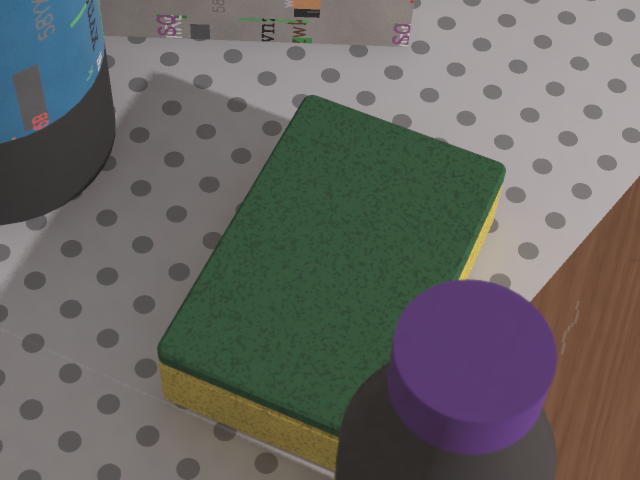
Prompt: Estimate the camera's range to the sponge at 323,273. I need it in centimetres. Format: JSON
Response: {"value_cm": 37.5}

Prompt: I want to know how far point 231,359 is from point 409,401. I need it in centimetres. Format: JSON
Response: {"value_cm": 12.7}

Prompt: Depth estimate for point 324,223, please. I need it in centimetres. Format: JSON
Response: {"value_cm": 38.5}

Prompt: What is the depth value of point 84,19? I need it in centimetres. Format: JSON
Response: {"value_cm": 37.4}

